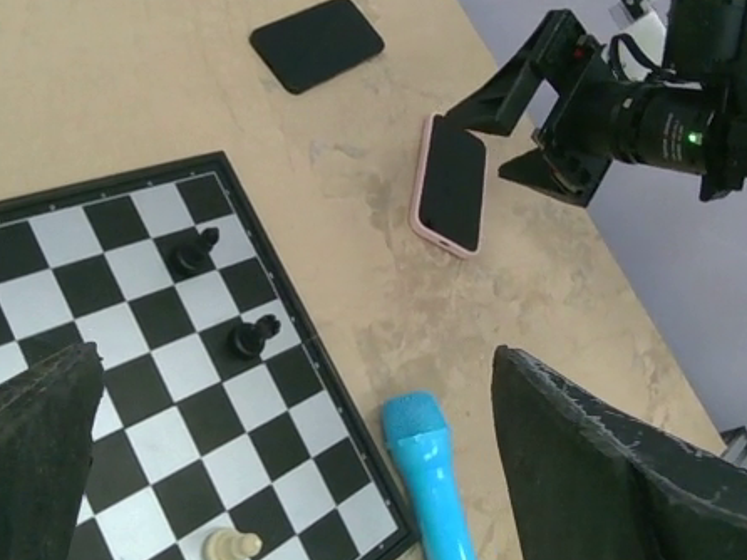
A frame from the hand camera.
The lateral offset of the chessboard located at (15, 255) from the gripper fingertips is 18.3 cm to the left.
The side offset from the fingertips to the blue toy microphone works out to 8.3 cm to the right.
